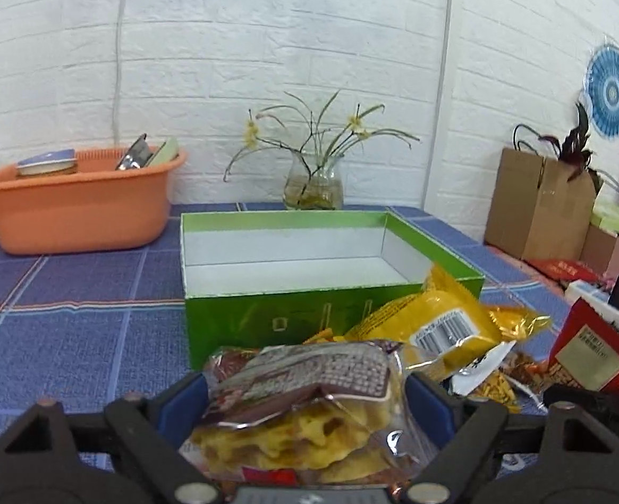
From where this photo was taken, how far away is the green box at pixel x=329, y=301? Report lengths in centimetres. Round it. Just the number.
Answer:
31
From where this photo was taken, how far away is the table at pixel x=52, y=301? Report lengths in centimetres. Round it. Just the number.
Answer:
37
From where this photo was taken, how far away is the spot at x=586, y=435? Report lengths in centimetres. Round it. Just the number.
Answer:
7
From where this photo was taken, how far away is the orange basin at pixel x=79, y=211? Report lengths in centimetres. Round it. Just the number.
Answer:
46
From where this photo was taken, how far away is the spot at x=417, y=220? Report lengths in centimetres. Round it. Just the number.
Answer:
79
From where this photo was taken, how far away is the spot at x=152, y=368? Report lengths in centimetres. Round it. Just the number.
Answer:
30
